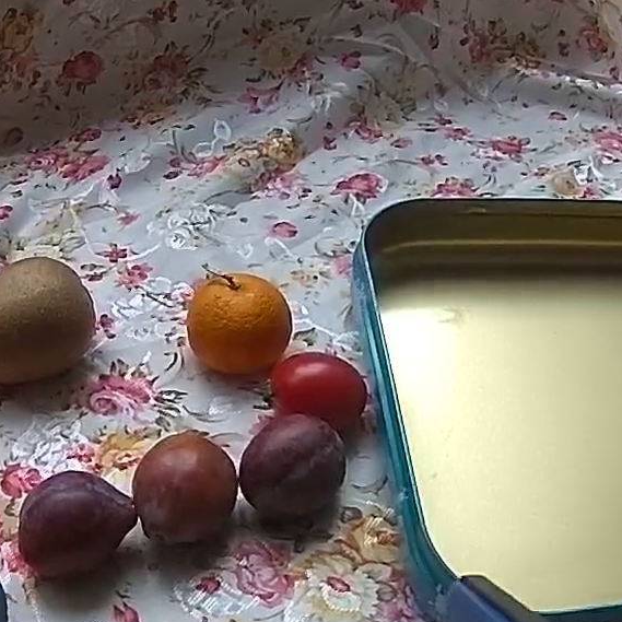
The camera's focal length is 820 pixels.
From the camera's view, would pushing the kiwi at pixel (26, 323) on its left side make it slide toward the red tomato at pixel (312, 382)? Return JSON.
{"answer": "yes"}

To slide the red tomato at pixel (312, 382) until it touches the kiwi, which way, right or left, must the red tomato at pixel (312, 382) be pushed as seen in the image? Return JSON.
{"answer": "left"}

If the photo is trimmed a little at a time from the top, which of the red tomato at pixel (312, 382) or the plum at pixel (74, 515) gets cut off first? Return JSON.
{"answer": "the red tomato"}

